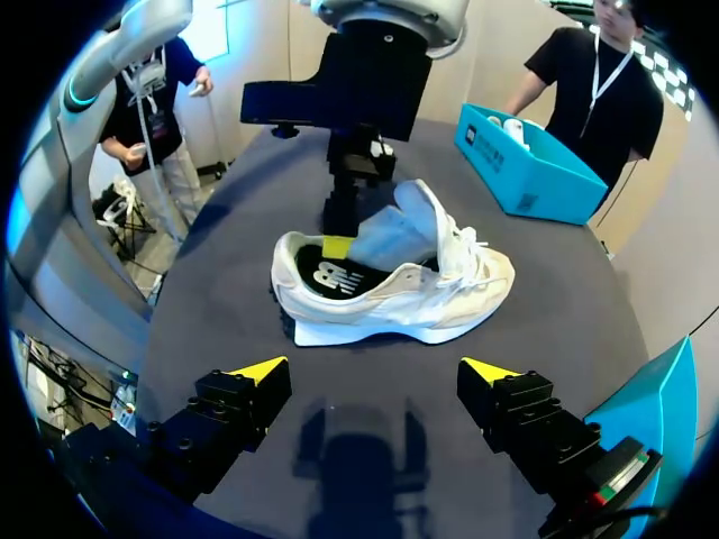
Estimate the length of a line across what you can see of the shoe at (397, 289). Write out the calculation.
Real span ≈ 14.0 cm
Endpoints: (366, 220), (419, 339)
Span in the image = √((419 - 366)² + (339 - 220)²) = 130 px
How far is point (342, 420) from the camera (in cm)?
20.9
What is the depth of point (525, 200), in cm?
39.1
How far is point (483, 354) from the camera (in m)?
0.257
